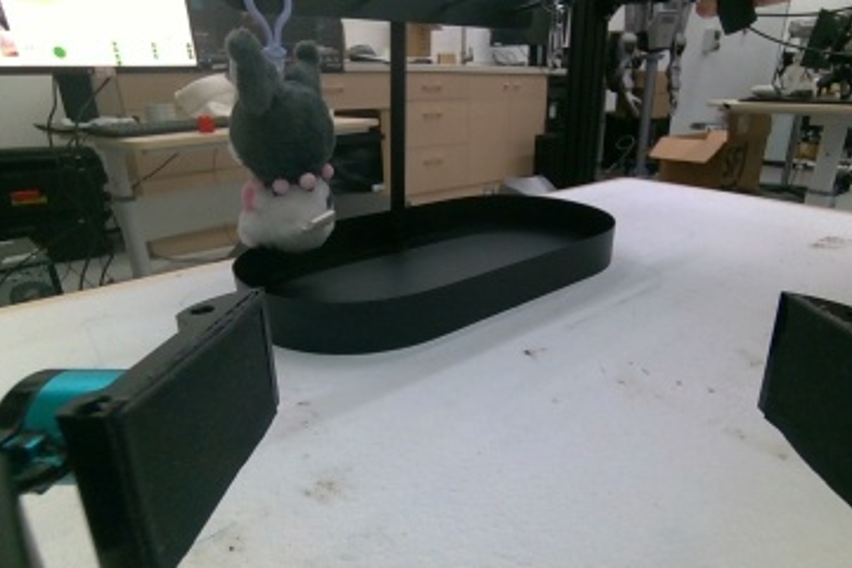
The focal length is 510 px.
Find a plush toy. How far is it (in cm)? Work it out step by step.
Location: (280, 124)
Opposite edges: (280, 73), (284, 250)
Apparent size = sqrt((284 - 280)^2 + (250 - 73)^2) = 177 px
Physical size ≈ 10.4 cm
Depth = focal length * physical size / apparent size = 510 * 10.4 / 177 = 30.0 cm
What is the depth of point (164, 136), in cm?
133.7
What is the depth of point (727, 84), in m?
3.695
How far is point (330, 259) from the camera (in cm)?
38.0
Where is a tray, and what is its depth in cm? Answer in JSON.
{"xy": [420, 268], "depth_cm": 38.2}
